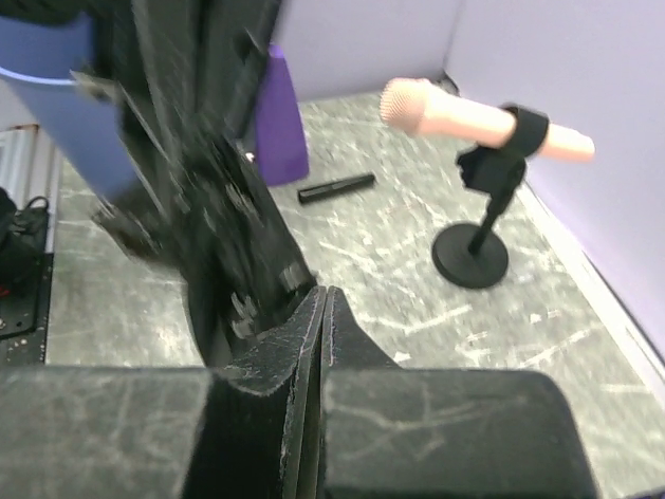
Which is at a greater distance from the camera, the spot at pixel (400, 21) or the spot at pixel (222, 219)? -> spot at pixel (400, 21)
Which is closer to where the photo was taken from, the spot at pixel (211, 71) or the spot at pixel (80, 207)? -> spot at pixel (211, 71)
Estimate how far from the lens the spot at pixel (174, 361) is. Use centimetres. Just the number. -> 50.9
